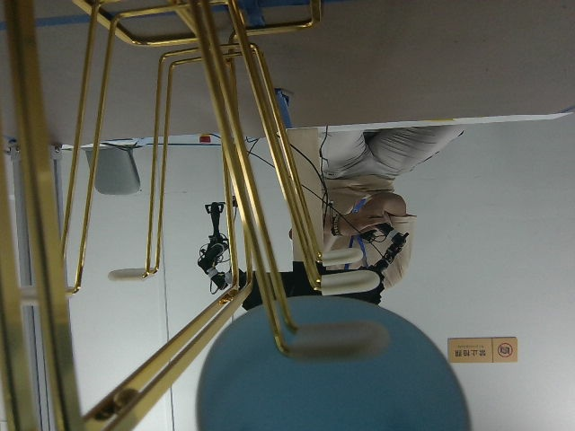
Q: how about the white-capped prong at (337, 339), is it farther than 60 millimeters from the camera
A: Yes.
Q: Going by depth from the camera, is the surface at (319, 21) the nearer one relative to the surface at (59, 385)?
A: No.
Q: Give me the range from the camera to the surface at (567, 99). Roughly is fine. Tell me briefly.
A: Maybe 527 millimeters.
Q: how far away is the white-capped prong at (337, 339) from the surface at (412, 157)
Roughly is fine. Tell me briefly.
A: Around 1539 millimeters.
